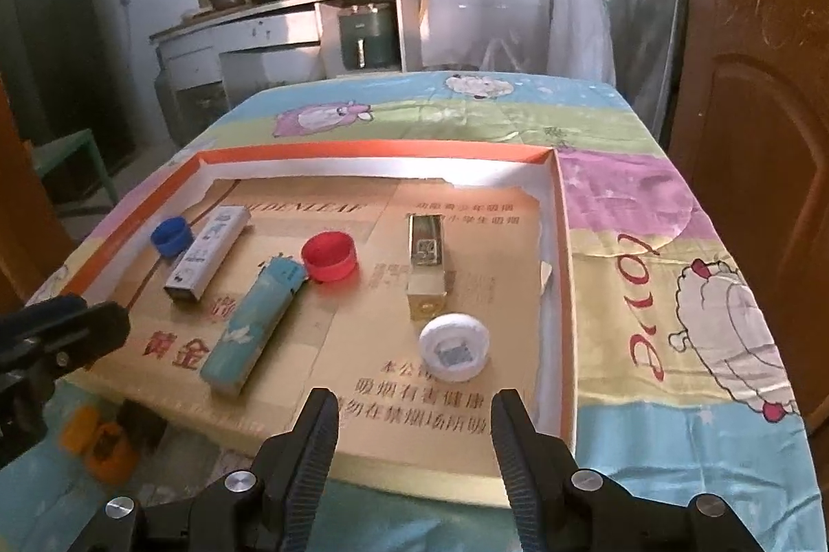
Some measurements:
Pushing the cartoon sheep cloth located at (721, 319) rightward: does that bring it nearer the image centre? no
In the horizontal range covered by the white cap located at (454, 345) and the red cap located at (328, 255), is the white cap located at (454, 345) at the right or left end? right
If the white cap located at (454, 345) and the red cap located at (328, 255) were swept rightward together in the camera's view, which of the red cap located at (328, 255) or the white cap located at (454, 345) would be at the back, liable to be bumped from behind? the red cap
